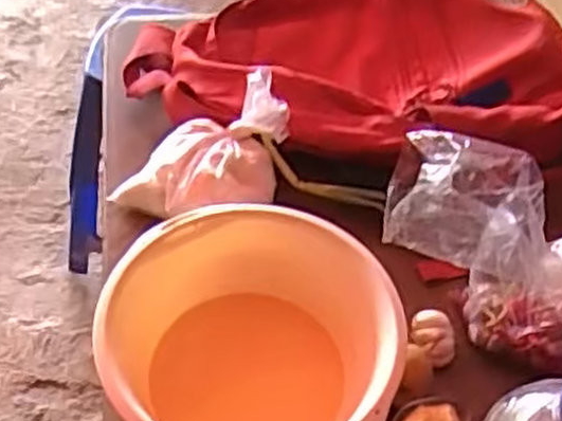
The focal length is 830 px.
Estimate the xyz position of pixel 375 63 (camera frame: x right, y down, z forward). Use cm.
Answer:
(11.3, -17.6, 99.3)

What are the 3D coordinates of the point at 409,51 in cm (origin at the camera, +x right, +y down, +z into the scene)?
(15.3, -19.0, 98.8)

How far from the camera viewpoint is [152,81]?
917 millimetres

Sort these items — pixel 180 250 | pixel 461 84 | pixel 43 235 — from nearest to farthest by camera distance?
pixel 180 250 → pixel 461 84 → pixel 43 235

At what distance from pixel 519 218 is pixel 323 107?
27.4 cm

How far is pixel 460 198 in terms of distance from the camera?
665mm

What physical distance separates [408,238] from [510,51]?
375 millimetres

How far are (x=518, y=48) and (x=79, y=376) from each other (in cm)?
102.6

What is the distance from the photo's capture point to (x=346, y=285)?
75.6 centimetres

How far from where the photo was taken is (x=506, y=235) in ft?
2.281

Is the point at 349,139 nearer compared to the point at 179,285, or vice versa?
the point at 179,285

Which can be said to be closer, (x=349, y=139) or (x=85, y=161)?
(x=349, y=139)

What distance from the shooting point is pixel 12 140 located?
1941 mm

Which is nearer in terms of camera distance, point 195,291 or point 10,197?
point 195,291

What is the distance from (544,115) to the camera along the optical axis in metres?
0.900

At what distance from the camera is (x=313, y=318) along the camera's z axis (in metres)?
0.776

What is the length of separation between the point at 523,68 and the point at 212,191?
406 millimetres

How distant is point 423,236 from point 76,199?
99.3 cm

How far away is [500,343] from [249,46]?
0.490m

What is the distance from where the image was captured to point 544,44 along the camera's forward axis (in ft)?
3.182

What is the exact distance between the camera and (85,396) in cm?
152.9

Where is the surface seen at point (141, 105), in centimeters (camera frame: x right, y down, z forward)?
(-15.7, -11.8, 93.2)

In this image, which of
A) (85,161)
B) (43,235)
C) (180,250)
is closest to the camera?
(180,250)
